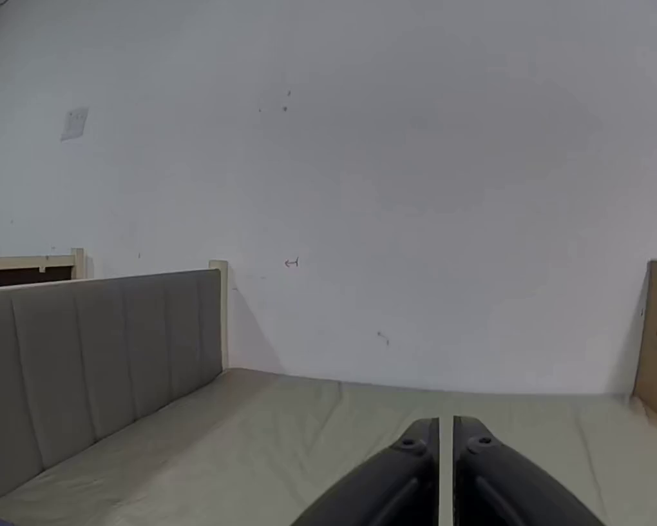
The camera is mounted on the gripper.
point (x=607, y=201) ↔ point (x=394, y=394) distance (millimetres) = 972
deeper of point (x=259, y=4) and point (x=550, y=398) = point (x=259, y=4)
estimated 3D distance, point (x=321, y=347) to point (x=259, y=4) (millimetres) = 1384
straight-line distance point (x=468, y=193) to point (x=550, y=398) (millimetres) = 743
